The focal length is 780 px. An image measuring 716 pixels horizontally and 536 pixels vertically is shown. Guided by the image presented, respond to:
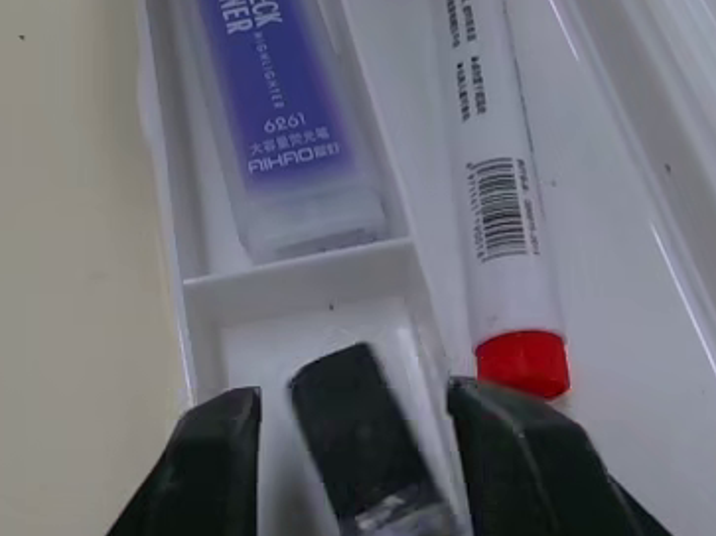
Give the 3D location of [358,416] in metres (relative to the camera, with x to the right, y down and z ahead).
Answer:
(0.000, 0.022, 0.112)

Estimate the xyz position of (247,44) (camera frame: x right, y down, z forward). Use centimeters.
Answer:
(-2.0, -3.9, 13.9)

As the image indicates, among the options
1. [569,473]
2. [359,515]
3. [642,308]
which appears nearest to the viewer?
[569,473]

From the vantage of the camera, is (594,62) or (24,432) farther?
(594,62)

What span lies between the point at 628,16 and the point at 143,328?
10.7 cm

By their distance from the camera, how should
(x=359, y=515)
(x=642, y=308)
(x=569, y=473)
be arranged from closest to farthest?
(x=569, y=473) → (x=359, y=515) → (x=642, y=308)

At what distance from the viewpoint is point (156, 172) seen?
144 millimetres

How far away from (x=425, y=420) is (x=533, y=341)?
21 mm

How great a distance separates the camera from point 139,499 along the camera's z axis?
72mm

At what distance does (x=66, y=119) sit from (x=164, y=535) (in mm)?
108

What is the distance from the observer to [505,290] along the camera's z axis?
0.406 feet

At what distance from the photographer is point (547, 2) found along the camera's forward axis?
0.164m

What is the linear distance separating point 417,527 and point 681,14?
0.107m

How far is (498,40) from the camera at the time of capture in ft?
0.472

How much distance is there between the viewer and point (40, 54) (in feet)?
0.525

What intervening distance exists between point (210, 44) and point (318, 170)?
0.034 meters

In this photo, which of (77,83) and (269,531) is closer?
(269,531)

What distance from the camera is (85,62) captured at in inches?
6.26

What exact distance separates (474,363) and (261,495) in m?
0.040

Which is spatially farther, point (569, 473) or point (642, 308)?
point (642, 308)

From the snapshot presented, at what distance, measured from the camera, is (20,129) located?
15.1 cm

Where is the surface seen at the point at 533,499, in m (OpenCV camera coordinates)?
(0.016, 0.021, 0.072)

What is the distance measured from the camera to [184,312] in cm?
12.7
